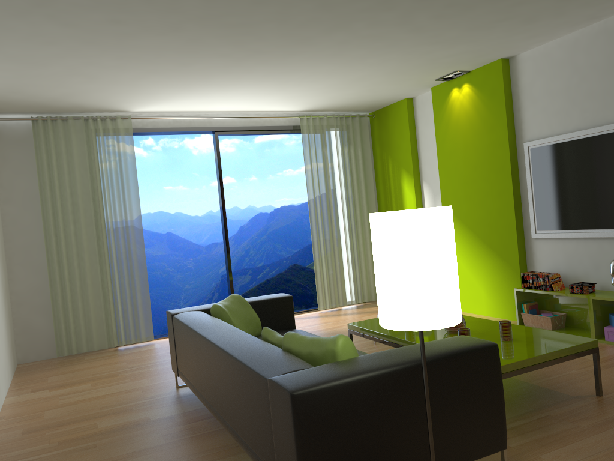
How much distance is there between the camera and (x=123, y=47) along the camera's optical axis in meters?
3.93

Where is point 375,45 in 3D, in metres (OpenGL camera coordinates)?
(0.58, 1.55, -4.46)

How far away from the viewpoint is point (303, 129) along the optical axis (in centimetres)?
697

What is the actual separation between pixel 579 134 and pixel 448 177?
1691 millimetres

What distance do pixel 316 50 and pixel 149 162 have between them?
8.65 meters

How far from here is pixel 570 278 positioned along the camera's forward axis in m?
4.90

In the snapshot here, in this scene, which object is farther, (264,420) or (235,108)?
(235,108)

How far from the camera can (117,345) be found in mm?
5961

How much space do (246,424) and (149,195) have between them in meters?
10.5

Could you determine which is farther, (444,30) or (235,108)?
(235,108)

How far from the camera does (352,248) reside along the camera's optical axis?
23.6 feet

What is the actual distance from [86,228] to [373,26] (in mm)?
3767

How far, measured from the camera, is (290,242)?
42.8 feet

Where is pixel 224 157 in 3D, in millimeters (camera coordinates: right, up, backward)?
(-1994, 1762, -12861)

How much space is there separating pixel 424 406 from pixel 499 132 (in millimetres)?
3924

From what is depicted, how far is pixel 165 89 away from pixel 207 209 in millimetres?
7680

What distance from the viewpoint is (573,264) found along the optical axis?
15.9ft

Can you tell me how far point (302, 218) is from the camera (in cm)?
1302

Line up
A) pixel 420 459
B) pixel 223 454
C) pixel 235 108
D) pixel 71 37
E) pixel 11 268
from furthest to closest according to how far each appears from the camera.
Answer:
pixel 235 108 → pixel 11 268 → pixel 71 37 → pixel 223 454 → pixel 420 459

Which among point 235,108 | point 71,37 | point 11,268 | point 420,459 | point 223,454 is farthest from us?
point 235,108

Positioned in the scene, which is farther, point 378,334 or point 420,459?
point 378,334

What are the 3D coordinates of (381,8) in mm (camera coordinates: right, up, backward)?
(511, 1527, -3666)

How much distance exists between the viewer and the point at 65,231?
18.9 feet
